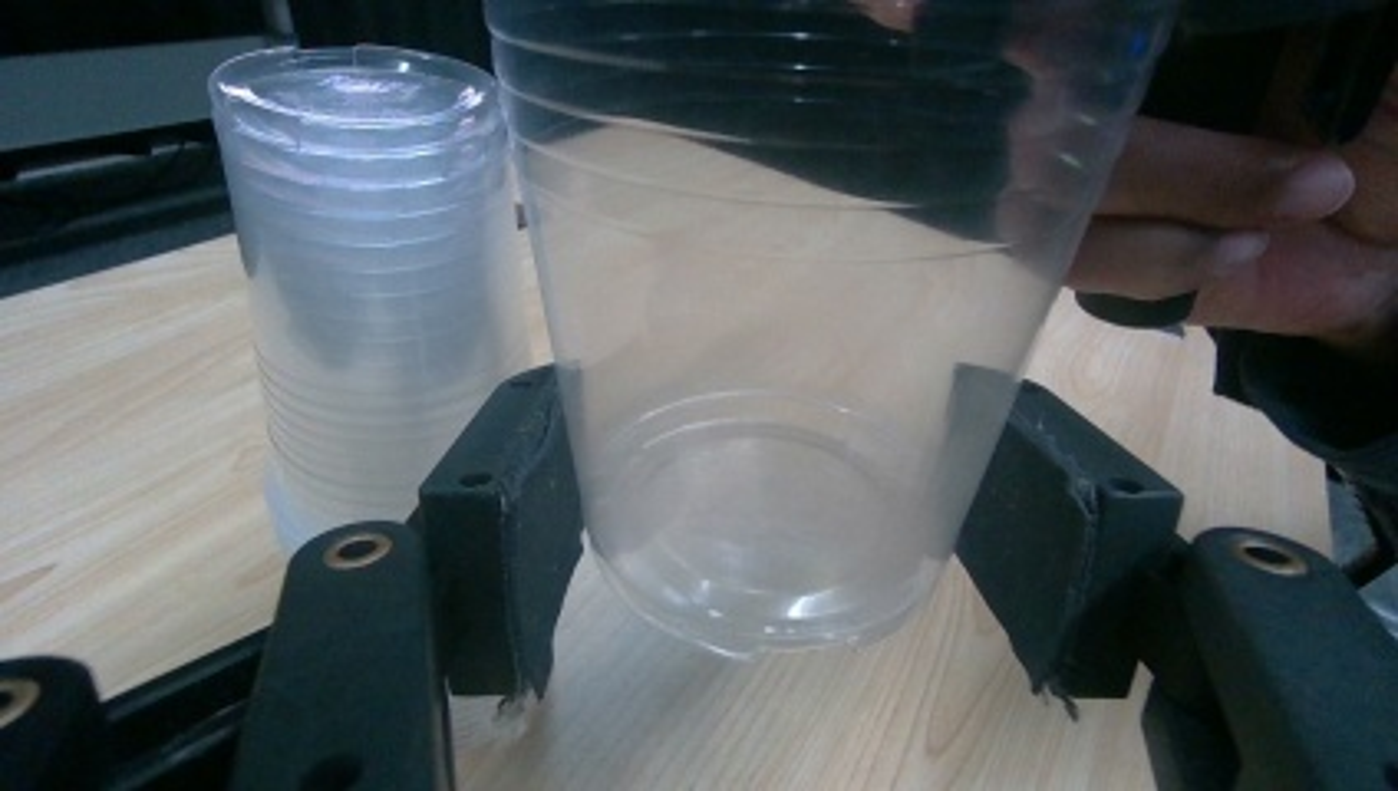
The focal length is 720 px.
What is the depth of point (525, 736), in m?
0.222
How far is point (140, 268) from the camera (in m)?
0.401
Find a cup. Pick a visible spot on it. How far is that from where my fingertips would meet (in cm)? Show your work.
Where the fingertips would meet: pixel (760, 443), depth ≈ 11.4 cm
Cup: pixel (361, 130), depth ≈ 11.5 cm
Forward = object depth − fingertip depth = 11.5 − 11.4 = 0.1 cm
Right of the fingertips ≈ -6.4 cm
Down from the fingertips ≈ -5.1 cm
Straight-line distance = √(forward² + right² + down²) = √(0.1² + (-6.4)² + (-5.1)²) = 8.2 cm
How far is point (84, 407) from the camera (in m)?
0.310
